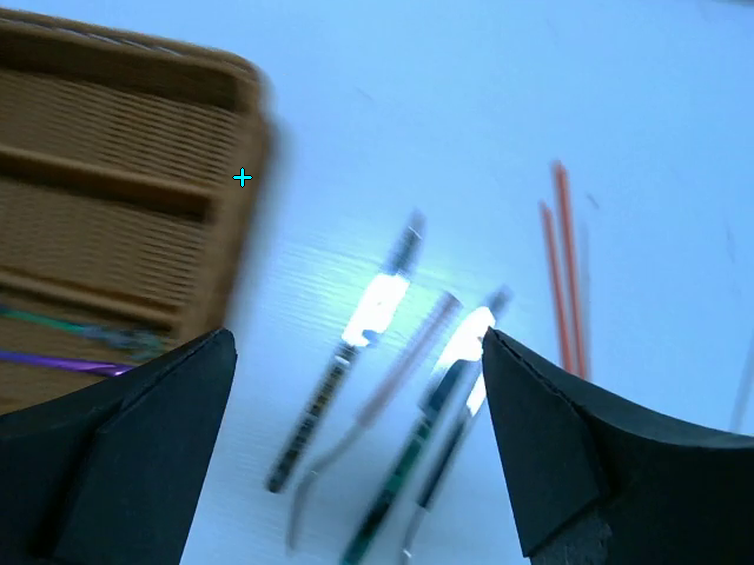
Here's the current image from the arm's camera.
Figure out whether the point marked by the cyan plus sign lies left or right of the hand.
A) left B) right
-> A
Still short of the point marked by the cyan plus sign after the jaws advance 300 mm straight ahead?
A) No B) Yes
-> A
